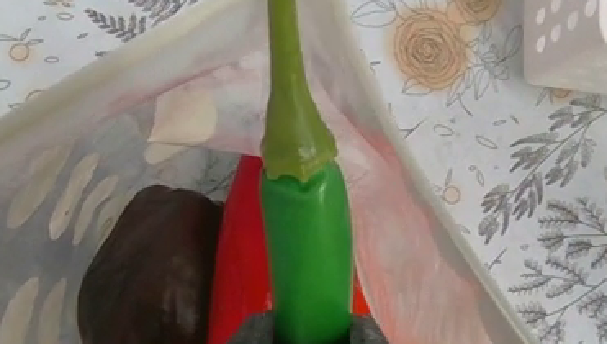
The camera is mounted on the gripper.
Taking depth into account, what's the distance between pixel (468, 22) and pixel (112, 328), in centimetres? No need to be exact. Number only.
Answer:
25
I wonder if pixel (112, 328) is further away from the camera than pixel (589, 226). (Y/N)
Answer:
N.
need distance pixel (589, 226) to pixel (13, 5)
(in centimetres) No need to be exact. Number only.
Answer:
31
